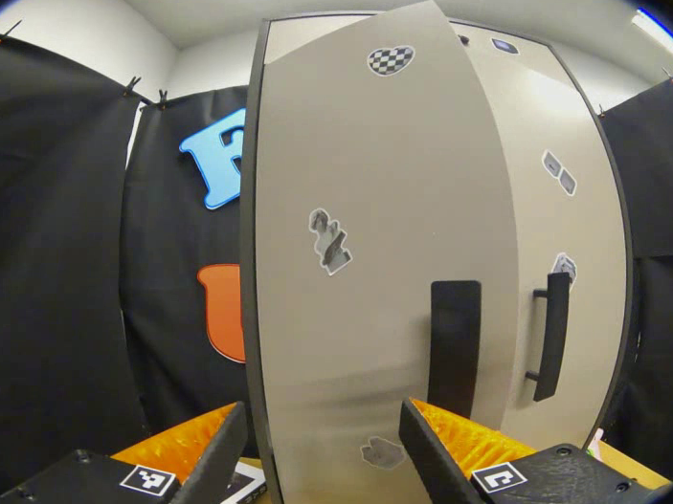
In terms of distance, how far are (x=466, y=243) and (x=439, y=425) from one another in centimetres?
13.9

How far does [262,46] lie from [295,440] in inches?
22.53

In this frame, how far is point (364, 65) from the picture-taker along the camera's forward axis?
0.25 m

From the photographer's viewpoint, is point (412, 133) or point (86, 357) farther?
point (86, 357)

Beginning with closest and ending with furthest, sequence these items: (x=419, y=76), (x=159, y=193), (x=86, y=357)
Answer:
(x=419, y=76), (x=86, y=357), (x=159, y=193)

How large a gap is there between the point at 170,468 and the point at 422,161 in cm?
25.5

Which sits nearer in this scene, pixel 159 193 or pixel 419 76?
pixel 419 76

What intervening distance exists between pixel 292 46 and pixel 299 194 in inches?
10.82

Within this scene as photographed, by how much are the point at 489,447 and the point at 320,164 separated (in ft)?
0.86

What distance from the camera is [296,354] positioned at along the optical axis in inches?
10.57

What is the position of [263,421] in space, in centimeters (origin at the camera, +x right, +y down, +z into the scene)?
(-8.0, 20.9, 28.1)

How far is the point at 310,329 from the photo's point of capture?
26.3cm

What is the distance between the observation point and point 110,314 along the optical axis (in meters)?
0.62

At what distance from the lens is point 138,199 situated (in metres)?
0.74

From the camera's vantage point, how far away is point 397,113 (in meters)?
0.23

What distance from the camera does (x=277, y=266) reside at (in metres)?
0.28

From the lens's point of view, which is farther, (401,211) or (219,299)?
(219,299)

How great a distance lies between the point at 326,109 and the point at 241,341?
66.0cm

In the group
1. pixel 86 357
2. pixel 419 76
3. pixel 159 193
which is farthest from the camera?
pixel 159 193

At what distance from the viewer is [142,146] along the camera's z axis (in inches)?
30.25

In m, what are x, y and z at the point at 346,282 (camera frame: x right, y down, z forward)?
(0.008, 0.028, 0.249)

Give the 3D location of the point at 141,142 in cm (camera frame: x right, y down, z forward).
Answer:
(-61.0, -41.0, 77.0)

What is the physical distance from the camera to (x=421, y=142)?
0.22 m
